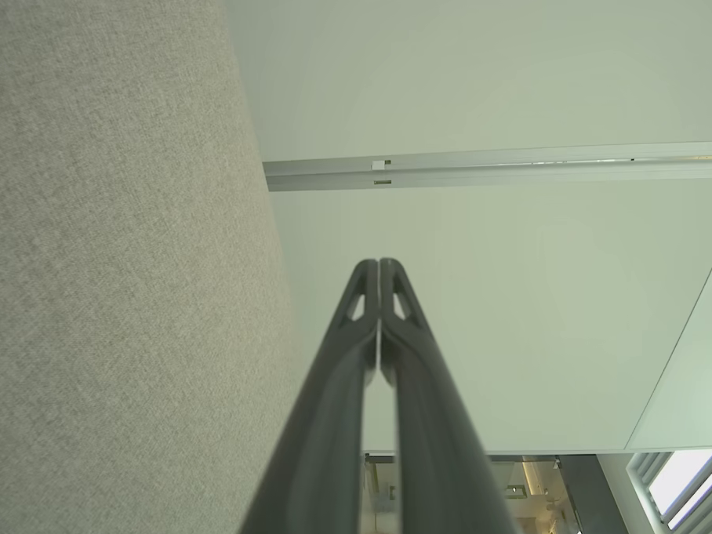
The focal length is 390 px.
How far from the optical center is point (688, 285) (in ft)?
2.566

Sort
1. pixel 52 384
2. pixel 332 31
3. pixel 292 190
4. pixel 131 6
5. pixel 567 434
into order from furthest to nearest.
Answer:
pixel 567 434 > pixel 292 190 > pixel 332 31 > pixel 131 6 > pixel 52 384

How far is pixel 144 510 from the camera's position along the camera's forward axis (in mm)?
222

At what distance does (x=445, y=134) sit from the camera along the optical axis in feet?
2.250

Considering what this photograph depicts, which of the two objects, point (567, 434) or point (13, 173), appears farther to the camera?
point (567, 434)

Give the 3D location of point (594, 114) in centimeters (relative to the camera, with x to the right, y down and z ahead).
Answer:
(41.2, -26.4, 62.7)

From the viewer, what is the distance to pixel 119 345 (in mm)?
201

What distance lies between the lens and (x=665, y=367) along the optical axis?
0.911m

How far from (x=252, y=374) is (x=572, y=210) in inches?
26.52

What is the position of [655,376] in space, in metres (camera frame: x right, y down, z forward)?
(0.757, 0.278, 0.934)

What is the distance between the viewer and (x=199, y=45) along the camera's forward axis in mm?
273

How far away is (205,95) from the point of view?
28.0cm

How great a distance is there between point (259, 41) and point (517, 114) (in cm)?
46.4

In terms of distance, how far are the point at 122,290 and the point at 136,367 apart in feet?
0.146

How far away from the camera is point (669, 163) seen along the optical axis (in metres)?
0.649

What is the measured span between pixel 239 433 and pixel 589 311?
82.0cm

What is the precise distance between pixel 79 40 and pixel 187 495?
27.4 centimetres

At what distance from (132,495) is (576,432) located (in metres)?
1.201

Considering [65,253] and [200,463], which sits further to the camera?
[200,463]

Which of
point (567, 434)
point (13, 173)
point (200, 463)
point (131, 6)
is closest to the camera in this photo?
point (13, 173)

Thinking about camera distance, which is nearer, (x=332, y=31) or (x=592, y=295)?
(x=332, y=31)

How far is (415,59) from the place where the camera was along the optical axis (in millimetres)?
622

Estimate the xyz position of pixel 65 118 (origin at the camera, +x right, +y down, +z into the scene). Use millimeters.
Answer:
(-129, -66, 165)
